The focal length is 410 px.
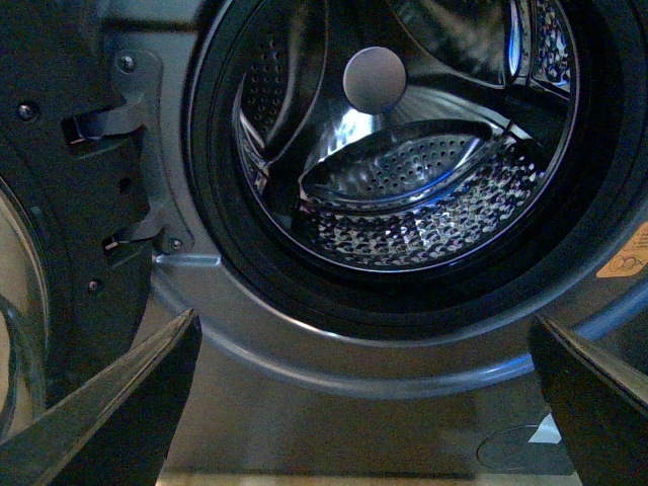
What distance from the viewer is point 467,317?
408 millimetres

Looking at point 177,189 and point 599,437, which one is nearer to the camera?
point 599,437

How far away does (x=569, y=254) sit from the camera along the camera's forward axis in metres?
0.37

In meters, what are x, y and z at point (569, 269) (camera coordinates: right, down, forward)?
(0.228, 0.019, 0.371)

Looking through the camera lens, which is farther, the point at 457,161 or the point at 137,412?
the point at 457,161

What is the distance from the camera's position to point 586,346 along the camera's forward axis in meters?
0.08

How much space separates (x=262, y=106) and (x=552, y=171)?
1.593 ft

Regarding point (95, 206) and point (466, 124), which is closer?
point (95, 206)

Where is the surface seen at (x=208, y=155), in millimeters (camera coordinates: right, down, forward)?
(-88, -71, 308)

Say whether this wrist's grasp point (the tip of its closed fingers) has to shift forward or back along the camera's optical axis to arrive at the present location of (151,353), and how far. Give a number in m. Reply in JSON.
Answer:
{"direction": "back", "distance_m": 0.024}

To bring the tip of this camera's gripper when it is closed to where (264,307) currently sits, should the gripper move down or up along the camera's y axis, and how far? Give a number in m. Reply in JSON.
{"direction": "down", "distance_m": 0.037}

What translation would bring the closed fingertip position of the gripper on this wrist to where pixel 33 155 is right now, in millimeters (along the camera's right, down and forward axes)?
(-168, -69, 116)

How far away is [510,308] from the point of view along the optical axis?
15.77 inches

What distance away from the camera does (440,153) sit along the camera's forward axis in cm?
76.4

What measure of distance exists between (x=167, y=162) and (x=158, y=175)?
0.044 ft

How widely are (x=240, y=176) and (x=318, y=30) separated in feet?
1.30

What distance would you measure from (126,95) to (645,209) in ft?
1.36

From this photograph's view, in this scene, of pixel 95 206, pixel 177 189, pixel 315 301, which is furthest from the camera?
pixel 315 301

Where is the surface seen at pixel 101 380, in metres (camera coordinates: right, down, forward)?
(-0.039, 0.023, 0.071)

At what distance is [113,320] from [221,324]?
114 millimetres

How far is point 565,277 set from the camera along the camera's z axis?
375mm

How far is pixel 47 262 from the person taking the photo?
9.37 inches

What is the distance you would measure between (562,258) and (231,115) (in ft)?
1.04

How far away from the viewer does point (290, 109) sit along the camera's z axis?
27.99 inches

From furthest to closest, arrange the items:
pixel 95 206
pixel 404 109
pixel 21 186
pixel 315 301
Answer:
1. pixel 404 109
2. pixel 315 301
3. pixel 95 206
4. pixel 21 186

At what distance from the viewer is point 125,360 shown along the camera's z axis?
7.7 centimetres

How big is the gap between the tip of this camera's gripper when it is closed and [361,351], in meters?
0.33
